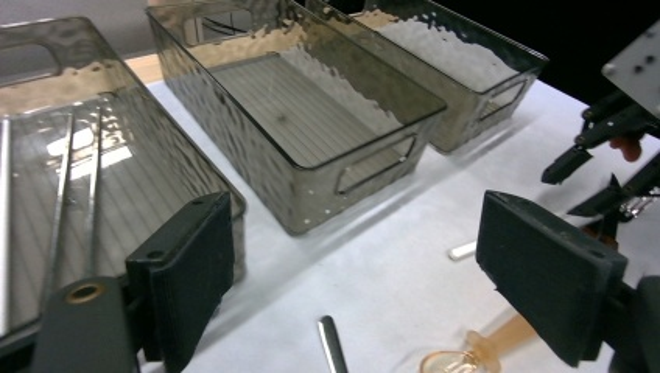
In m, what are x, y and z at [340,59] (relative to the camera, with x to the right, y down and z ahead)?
(0.011, -0.136, 0.360)

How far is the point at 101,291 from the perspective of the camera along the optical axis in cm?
6.0

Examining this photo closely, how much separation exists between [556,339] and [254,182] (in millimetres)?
233

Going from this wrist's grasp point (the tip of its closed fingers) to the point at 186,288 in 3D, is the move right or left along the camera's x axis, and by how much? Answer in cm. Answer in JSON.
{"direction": "left", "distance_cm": 3.9}

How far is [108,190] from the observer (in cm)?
26.3

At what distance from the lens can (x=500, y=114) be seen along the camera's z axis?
0.386 m

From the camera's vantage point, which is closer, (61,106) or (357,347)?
(357,347)

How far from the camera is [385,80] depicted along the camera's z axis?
321 mm

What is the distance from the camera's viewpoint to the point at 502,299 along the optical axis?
0.826 feet

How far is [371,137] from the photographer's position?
355mm

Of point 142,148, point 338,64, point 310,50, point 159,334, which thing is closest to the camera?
point 159,334

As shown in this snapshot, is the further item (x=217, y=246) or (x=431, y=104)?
(x=431, y=104)

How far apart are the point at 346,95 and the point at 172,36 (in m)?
0.179

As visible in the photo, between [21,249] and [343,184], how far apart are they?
0.225 meters

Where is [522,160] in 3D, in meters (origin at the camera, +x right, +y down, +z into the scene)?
(0.212, -0.029, 0.371)

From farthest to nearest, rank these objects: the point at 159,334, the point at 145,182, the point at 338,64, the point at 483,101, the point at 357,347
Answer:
the point at 338,64 → the point at 483,101 → the point at 145,182 → the point at 357,347 → the point at 159,334

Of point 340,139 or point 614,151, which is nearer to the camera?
point 340,139

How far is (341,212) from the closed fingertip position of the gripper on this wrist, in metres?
0.171

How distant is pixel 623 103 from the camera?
26.7 cm

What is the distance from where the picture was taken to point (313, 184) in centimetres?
22.0

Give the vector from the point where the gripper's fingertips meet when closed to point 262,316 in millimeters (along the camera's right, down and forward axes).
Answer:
(-53, 77, 105)

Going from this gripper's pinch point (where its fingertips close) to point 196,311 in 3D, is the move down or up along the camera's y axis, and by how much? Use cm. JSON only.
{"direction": "down", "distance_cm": 2.0}

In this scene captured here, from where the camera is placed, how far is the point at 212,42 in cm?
38.9

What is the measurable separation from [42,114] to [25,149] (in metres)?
0.050

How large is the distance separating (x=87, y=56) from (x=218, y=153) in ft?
0.494

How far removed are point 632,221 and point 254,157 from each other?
0.367m

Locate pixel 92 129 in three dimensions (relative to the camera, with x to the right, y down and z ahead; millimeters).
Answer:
(-215, -52, 304)
